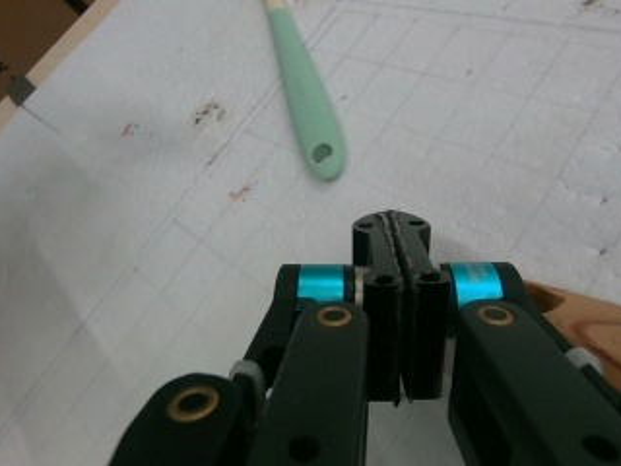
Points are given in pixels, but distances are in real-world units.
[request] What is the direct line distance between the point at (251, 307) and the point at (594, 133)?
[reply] 11cm.
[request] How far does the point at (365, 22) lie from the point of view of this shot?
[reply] 18cm.
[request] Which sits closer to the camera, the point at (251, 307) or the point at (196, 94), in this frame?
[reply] The point at (251, 307).
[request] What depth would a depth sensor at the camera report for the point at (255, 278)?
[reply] 14cm.
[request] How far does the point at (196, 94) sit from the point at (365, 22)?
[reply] 9cm.
